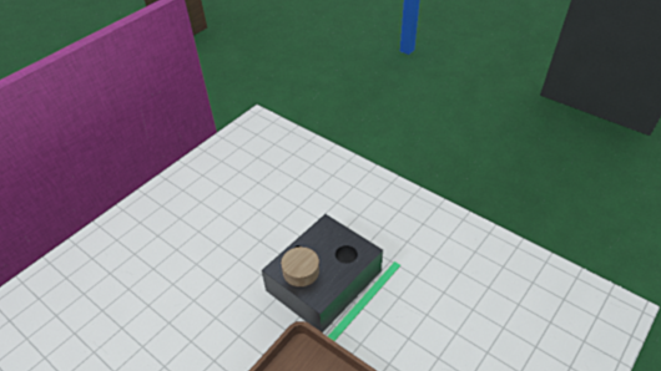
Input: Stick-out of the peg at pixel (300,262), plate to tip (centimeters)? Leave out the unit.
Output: 2.0
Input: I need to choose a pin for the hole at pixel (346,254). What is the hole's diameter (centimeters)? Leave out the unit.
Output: 3.0
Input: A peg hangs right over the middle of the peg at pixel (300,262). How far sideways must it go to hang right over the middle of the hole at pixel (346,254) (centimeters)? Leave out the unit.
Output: 6.3
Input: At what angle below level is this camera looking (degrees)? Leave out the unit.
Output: 45
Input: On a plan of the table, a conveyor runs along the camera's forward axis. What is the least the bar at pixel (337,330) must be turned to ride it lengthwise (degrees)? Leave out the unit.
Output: 41
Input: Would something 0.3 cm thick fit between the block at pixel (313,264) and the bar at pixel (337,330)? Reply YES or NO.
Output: YES.
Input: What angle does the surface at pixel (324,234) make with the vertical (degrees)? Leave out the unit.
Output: 90
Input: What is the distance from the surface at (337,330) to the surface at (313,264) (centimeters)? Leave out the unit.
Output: 8.9
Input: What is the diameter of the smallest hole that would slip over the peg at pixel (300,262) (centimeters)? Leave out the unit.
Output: 4.6
